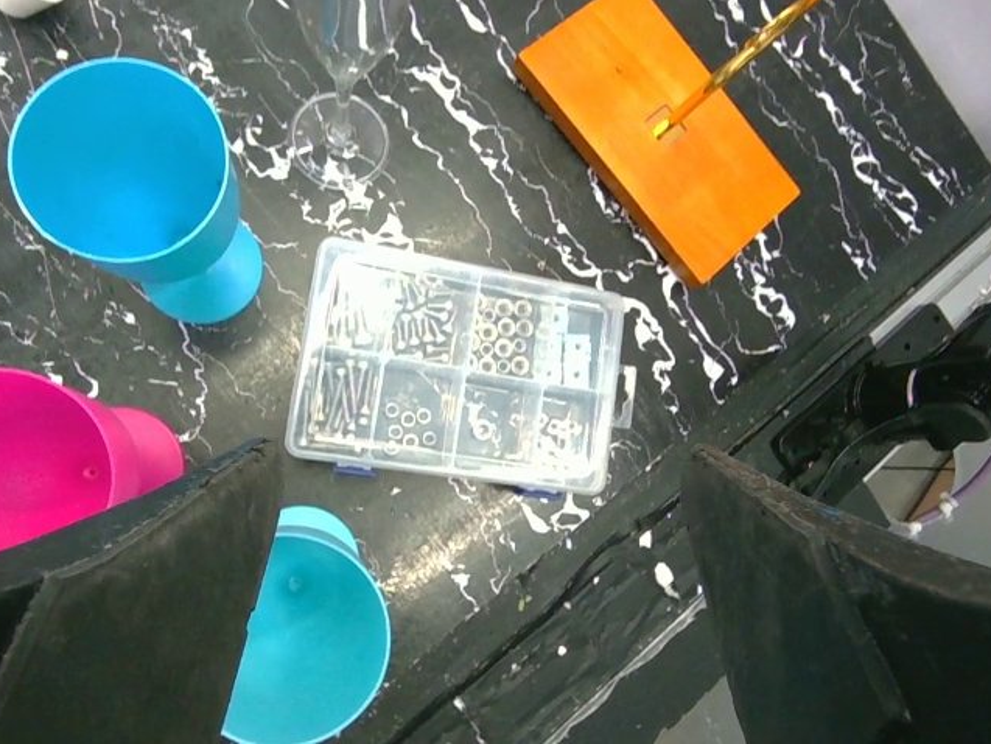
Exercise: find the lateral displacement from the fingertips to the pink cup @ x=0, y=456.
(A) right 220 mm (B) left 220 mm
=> B
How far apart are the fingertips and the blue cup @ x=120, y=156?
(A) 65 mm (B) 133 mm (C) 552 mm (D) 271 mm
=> D
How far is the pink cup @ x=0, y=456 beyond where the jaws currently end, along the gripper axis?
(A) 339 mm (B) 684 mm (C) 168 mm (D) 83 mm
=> D
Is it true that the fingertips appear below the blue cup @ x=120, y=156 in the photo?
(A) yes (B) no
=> A
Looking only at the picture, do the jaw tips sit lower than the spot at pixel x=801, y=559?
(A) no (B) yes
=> A
